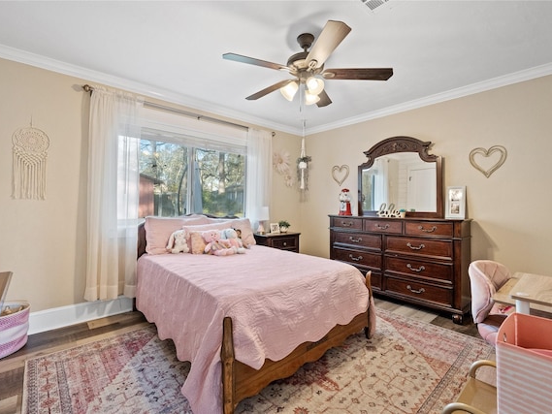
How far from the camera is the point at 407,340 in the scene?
2.42 metres

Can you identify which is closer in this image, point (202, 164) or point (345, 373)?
point (345, 373)

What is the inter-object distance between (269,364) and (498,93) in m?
3.53

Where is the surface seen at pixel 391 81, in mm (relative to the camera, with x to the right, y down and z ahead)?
(1295, -1401, 2928)

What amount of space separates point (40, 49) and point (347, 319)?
11.9 feet

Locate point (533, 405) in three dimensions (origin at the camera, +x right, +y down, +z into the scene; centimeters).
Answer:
(53, 41, 53)

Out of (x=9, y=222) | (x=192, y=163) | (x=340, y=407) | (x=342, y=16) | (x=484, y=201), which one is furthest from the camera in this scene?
(x=192, y=163)

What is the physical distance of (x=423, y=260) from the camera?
9.93 feet

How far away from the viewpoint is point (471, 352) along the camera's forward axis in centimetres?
221

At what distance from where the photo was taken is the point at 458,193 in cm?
310

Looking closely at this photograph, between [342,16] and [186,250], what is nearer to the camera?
[342,16]

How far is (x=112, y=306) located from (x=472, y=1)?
167 inches

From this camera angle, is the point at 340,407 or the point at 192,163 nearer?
the point at 340,407

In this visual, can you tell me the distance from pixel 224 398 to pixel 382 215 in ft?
9.73

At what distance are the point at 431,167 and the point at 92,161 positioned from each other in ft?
12.9

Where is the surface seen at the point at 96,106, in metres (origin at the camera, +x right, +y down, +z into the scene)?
(-1.88, -1.06, 2.80)

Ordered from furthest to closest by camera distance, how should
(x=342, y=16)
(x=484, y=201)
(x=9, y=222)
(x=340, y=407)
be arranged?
(x=484, y=201) > (x=9, y=222) > (x=342, y=16) > (x=340, y=407)

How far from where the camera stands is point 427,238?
9.84 ft

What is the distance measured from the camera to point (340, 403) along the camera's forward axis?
1.65 meters

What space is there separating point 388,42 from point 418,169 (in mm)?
1789

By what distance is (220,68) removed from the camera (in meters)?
2.70

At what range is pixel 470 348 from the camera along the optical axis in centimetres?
227

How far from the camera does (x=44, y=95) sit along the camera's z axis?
8.58 feet
